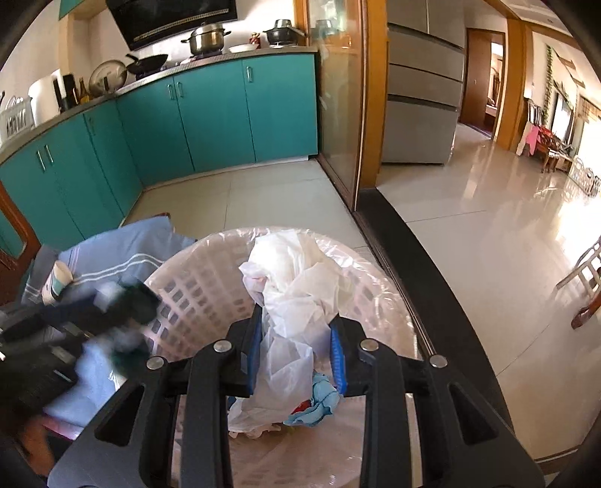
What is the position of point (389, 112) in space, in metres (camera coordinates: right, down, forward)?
(0.566, -0.812, 1.170)

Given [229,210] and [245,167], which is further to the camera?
[245,167]

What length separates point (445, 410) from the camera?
0.043 m

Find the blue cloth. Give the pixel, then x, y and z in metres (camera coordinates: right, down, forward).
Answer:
(124,244), at (-0.310, 0.000, 0.330)

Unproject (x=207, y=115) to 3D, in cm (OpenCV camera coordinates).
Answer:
(-54.5, -78.4, 117.4)

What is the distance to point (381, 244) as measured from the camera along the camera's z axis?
35.88 inches

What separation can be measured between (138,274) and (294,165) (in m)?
1.366

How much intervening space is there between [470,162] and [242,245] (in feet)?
7.678

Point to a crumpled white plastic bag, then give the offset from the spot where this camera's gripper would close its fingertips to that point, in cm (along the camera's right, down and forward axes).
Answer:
[297, 285], offset (-0.1, -1.7, -2.4)

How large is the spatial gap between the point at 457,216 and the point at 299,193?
2.955 ft

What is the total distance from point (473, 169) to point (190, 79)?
229.5cm

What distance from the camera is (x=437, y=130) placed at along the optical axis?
127.7 centimetres

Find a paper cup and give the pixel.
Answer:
(56, 281)

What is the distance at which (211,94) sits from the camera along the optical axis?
3.574 feet

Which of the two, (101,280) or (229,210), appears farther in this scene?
(229,210)

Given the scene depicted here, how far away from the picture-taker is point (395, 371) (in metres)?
0.062

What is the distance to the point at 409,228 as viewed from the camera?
993 millimetres

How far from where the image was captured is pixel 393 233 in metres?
0.958

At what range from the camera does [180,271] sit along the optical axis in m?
0.240

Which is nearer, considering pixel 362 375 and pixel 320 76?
pixel 362 375
